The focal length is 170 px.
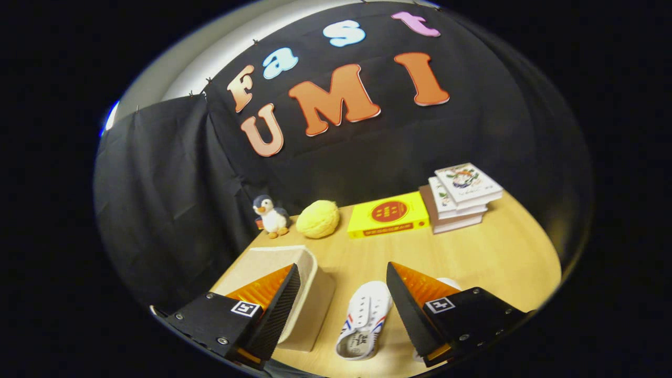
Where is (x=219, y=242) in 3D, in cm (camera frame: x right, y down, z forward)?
(-81.4, 35.1, 88.8)

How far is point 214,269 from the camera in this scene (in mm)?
767

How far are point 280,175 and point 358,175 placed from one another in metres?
0.471

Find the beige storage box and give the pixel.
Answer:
(310,286)

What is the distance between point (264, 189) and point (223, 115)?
2.327 ft

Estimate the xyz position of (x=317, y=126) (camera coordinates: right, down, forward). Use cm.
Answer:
(-11.8, -37.1, 74.2)

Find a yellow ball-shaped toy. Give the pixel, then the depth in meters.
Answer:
(318, 219), 0.590 meters

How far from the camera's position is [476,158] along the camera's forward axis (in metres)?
0.595

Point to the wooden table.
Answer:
(488, 252)

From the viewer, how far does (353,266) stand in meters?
0.424

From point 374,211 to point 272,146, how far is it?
70.1cm

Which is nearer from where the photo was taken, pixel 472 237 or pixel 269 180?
pixel 472 237

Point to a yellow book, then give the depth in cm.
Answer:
(388, 214), 53.4 cm

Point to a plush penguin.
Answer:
(271,215)

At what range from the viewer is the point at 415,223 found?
18.16 inches

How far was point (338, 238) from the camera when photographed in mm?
572

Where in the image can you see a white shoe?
(365, 320)

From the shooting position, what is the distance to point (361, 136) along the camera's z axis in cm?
71.9

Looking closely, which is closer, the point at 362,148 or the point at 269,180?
the point at 362,148

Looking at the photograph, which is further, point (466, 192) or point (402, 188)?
point (402, 188)

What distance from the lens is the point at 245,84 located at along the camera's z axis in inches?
28.03

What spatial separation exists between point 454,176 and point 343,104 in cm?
55.9

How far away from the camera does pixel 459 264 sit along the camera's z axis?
0.955 feet
